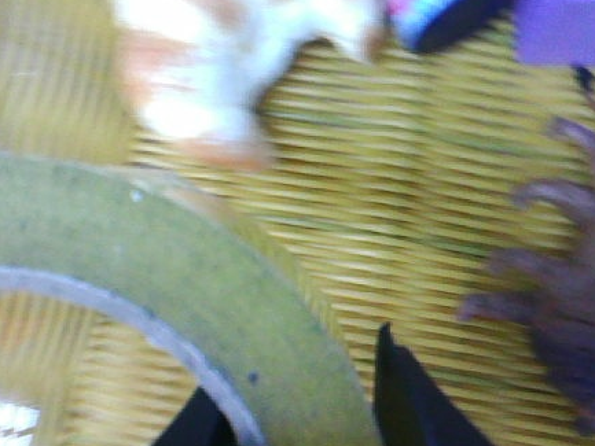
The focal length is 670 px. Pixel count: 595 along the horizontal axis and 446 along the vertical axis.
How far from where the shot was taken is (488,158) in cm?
27.0

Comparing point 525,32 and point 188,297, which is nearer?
point 188,297

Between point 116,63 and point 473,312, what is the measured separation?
6.59 inches

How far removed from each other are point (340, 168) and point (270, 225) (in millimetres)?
37

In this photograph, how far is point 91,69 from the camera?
0.254 meters

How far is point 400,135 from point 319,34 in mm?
52

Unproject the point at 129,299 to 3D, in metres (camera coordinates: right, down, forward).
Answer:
(-0.022, 0.010, 0.091)

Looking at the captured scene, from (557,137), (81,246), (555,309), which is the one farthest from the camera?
(557,137)

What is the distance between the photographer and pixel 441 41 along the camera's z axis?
0.259 m

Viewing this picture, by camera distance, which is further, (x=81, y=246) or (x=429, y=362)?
(x=429, y=362)

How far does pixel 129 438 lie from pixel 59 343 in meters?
0.045

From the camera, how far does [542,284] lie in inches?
9.79

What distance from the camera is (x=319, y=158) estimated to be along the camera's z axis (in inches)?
10.66

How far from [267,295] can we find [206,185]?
0.183 metres

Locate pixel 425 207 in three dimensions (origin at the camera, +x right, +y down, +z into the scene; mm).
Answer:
(51, -6, 268)

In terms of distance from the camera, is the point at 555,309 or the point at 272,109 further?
the point at 272,109

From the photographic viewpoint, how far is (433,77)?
10.81 inches

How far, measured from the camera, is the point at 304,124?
274mm

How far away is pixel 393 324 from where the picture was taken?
0.263 meters

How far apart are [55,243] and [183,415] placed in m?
0.029

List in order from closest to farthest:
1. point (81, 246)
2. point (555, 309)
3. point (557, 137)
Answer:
point (81, 246)
point (555, 309)
point (557, 137)

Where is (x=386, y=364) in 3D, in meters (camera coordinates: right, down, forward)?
(0.014, 0.022, 0.107)

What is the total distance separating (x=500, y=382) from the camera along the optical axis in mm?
259
